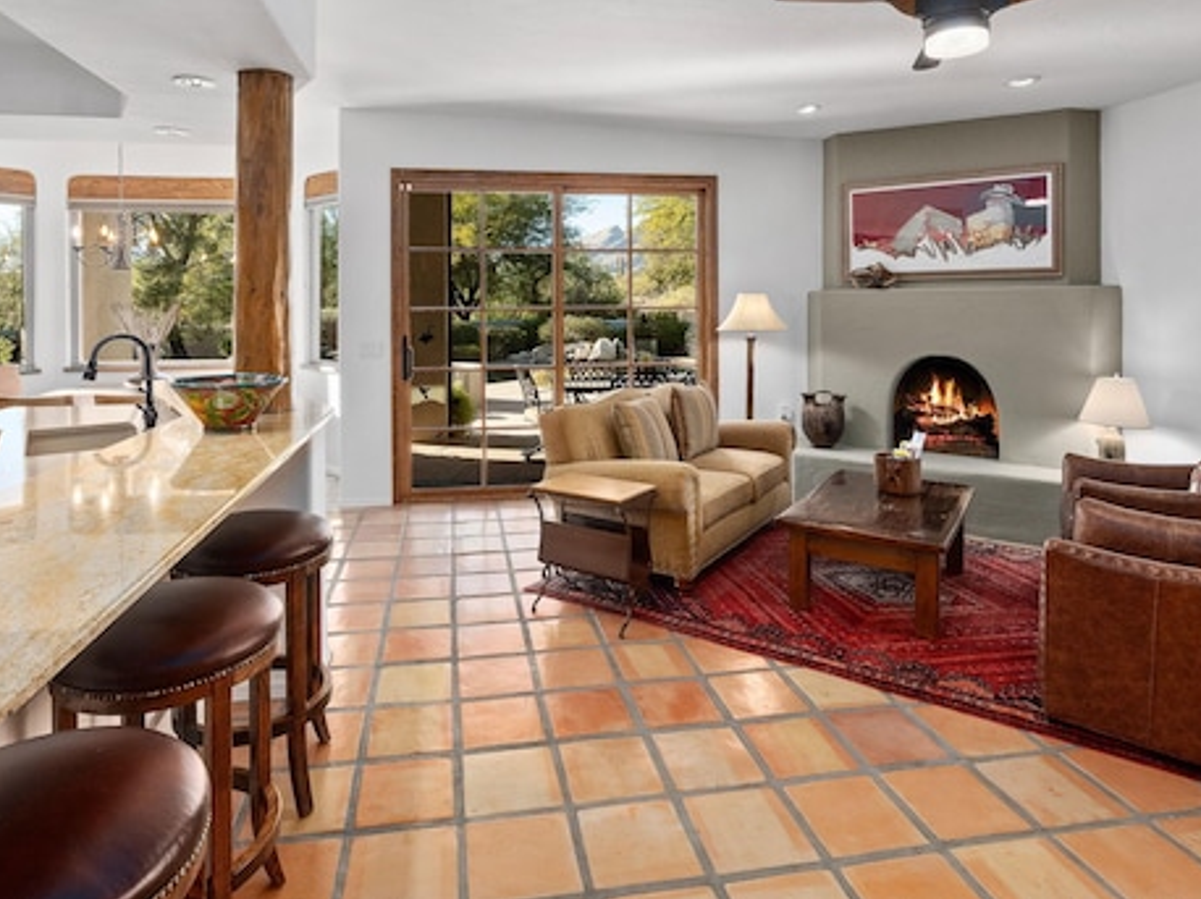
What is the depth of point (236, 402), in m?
2.477
